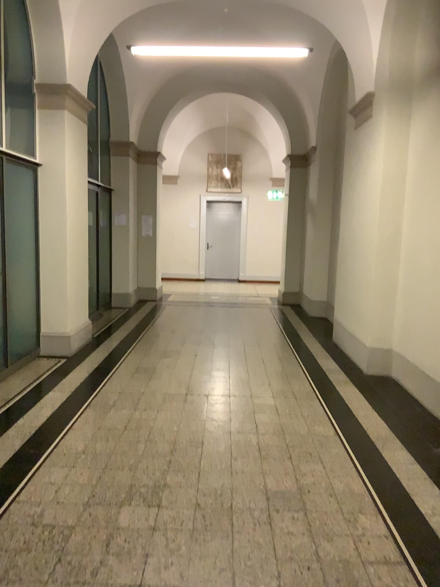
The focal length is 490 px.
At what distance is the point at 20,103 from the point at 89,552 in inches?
168

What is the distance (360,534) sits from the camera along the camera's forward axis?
97.6 inches

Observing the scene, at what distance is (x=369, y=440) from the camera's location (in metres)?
3.58

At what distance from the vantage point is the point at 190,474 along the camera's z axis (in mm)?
3023

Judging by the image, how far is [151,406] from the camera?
4117 millimetres

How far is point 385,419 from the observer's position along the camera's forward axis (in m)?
3.98

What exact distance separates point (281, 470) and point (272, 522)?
57 centimetres

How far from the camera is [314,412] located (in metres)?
4.07

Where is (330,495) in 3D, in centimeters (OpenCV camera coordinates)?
(64, 121, 284)

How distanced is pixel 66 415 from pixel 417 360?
3180 millimetres

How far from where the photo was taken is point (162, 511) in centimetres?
263

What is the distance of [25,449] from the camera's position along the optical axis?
3.31 metres

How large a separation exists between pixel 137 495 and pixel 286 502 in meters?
0.84

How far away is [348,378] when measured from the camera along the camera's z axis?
4930 mm

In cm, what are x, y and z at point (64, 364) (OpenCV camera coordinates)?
(-157, 78, 497)

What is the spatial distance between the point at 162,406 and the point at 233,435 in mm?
799

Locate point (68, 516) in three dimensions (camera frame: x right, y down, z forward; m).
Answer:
(-0.79, 1.20, 2.57)
